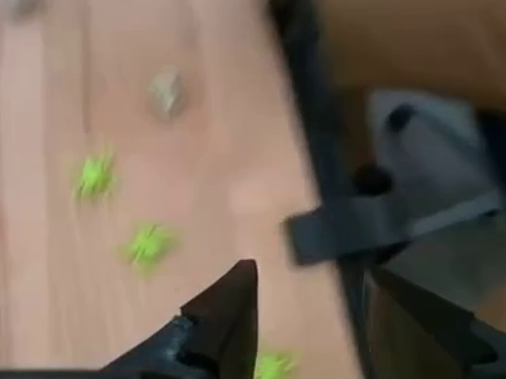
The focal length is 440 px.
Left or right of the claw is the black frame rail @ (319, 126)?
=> Right, no doubt.
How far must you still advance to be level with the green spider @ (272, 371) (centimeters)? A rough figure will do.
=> Close to 7 cm.
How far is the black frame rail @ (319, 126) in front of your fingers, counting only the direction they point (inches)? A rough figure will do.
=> 6 in ahead.
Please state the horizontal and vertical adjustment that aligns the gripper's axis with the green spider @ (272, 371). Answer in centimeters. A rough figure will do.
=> Move the gripper 1 cm to the left and 8 cm down.
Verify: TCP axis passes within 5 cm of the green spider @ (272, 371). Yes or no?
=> No.
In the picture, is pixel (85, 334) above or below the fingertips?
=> Pixel (85, 334) appears below the fingertips in the picture.
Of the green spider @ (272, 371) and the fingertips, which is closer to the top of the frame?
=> The fingertips are nearer the top of the frame than the green spider @ (272, 371).
